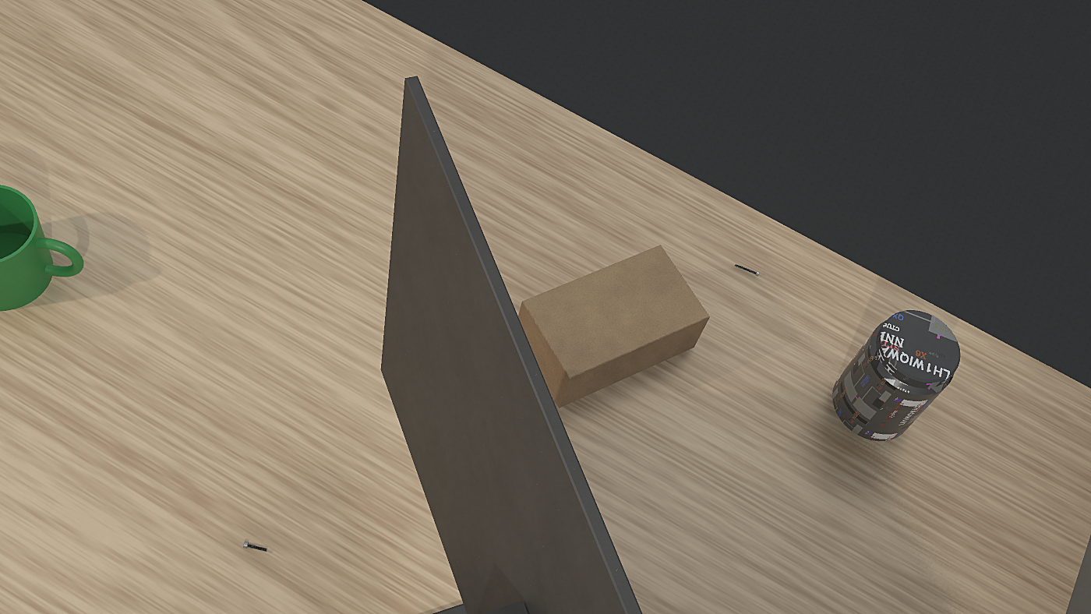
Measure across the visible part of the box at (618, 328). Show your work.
Physical size ≈ 10.4 cm
Opposite edges: (595, 271), (637, 372)
Size in the image = sqrt((637 - 595)^2 + (372 - 271)^2) = 109 px
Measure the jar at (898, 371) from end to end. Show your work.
Physical size ≈ 13.8 cm
Opposite edges: (848, 428), (942, 322)
Size in the image = sqrt((942 - 848)^2 + (428 - 322)^2) = 142 px
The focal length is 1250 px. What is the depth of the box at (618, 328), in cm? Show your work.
Depth = focal length * physical size / size in the image = 1250 * 10.4 / 109 = 119.3 cm
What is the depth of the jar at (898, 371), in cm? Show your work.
Depth = focal length * physical size / size in the image = 1250 * 13.8 / 142 = 121.5 cm
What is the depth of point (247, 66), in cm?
132.8
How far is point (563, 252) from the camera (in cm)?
126.7
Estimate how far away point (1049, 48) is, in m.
2.73
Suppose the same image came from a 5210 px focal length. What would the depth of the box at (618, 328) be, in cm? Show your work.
Depth = focal length * physical size / size in the image = 5210 * 10.4 / 109 = 497.1 cm
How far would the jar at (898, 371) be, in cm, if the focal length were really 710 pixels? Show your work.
Depth = focal length * physical size / size in the image = 710 * 13.8 / 142 = 69.0 cm
